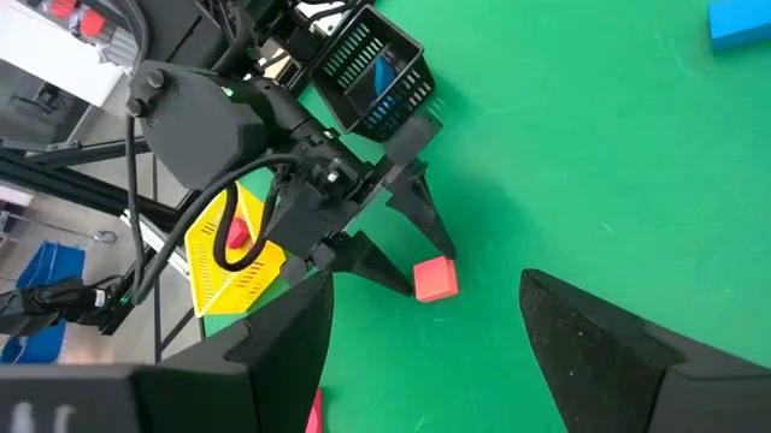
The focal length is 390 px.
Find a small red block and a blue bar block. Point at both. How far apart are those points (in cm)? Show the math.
Small red block: pixel (435, 271), depth: about 30.5 cm
Blue bar block: pixel (729, 29), depth: about 23.7 cm
Offset across the image: about 23.3 cm
Depth offset = 30.5 - 23.7 = 6.8 cm
Distance = sqrt(offset across the image^2 + depth offset^2) = sqrt(23.3^2 + 6.8^2) = 24.3 cm
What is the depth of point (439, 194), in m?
0.351
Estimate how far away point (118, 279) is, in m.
0.712
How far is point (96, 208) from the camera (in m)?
0.557
